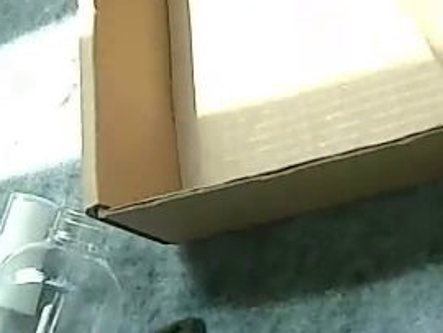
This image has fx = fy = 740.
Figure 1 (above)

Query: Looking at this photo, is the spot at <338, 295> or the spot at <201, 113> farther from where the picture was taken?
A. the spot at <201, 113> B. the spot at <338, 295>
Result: A
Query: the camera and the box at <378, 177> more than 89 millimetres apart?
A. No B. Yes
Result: B
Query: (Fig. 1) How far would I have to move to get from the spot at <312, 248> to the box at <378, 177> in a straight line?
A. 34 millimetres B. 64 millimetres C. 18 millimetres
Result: A
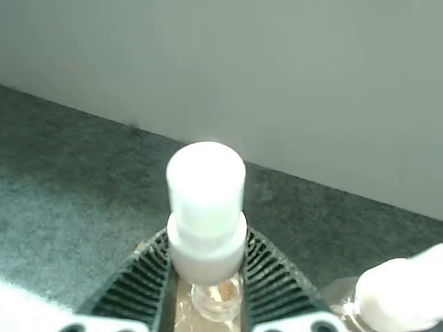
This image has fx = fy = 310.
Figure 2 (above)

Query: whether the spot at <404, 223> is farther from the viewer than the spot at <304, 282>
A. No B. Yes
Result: B
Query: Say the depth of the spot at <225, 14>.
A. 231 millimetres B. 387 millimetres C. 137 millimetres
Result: A
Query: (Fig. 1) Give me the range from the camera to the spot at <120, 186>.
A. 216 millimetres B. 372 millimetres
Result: A
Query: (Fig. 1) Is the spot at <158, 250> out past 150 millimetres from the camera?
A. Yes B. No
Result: A
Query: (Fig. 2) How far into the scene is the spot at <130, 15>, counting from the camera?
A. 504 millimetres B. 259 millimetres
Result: B
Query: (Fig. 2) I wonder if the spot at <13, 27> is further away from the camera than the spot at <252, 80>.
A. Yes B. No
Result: A
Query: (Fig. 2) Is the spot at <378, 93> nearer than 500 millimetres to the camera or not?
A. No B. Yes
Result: B
